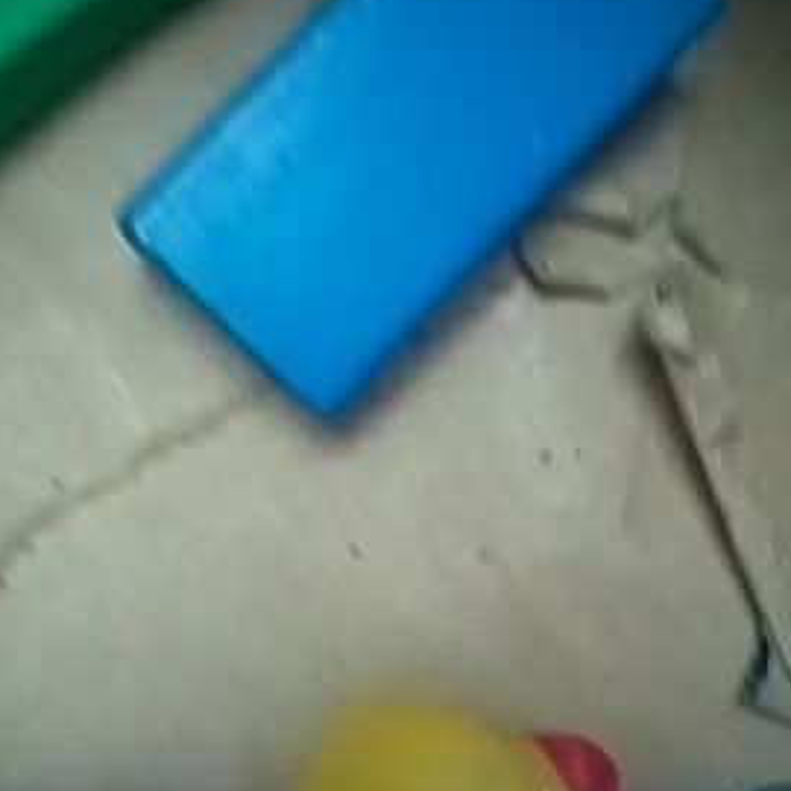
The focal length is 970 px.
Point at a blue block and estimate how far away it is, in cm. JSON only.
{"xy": [443, 92], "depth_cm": 9.3}
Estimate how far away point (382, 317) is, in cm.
9.4
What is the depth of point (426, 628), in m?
0.11
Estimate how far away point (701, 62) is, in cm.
11.3
